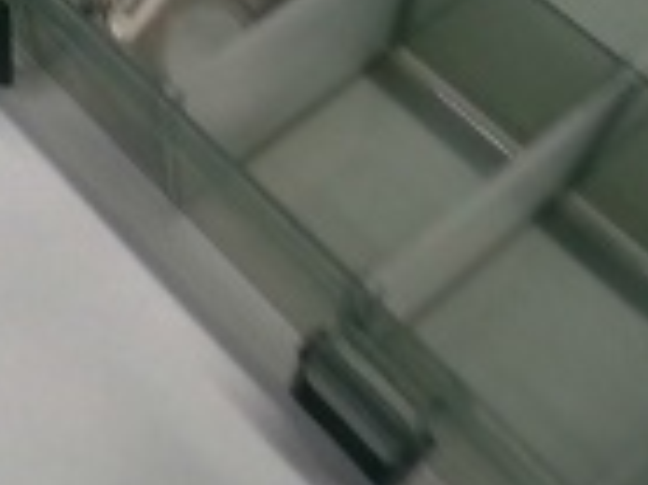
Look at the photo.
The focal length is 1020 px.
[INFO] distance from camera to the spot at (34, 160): 213 mm.
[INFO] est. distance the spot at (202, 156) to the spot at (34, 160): 56 mm.
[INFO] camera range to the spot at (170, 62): 194 mm.
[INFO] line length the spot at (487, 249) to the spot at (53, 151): 92 mm.
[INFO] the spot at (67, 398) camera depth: 191 mm.
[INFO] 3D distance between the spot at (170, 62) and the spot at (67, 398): 68 mm.
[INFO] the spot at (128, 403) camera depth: 192 mm.
